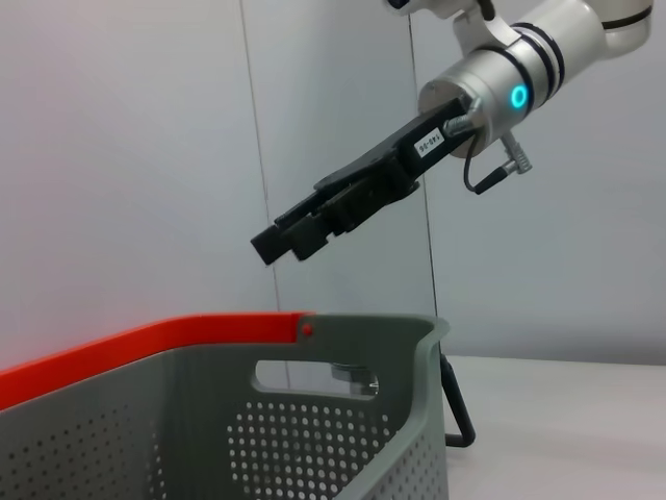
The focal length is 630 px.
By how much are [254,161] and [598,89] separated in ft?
1.639

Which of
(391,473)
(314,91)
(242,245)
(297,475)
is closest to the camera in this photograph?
(391,473)

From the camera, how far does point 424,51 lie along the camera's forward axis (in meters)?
0.952

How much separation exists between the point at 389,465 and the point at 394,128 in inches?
26.86

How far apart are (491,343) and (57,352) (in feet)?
2.268

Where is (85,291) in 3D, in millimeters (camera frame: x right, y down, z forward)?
(-179, 28, 478)

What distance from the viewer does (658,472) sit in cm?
56.3

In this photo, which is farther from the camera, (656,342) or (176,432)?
(656,342)

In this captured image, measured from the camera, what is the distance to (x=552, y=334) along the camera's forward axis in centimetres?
93.2

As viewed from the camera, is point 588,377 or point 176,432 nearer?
point 176,432

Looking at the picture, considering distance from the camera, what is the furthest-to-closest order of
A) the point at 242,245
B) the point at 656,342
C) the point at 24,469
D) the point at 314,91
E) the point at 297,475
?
1. the point at 656,342
2. the point at 314,91
3. the point at 242,245
4. the point at 297,475
5. the point at 24,469

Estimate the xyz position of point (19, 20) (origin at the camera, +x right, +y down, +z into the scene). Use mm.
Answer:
(-211, -161, 440)

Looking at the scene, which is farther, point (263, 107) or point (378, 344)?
point (263, 107)

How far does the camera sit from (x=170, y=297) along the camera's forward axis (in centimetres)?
54.6

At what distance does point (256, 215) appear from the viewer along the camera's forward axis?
0.650 metres

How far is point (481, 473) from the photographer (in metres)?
0.597

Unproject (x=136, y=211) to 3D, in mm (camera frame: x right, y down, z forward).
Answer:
(-155, -35, 521)

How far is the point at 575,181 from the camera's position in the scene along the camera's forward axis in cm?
88.5

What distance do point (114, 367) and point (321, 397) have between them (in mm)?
156

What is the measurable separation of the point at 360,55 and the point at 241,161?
0.300 m

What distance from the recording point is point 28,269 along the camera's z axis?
442 millimetres

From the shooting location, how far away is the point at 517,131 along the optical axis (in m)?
0.909

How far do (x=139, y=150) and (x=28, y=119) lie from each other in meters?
0.097
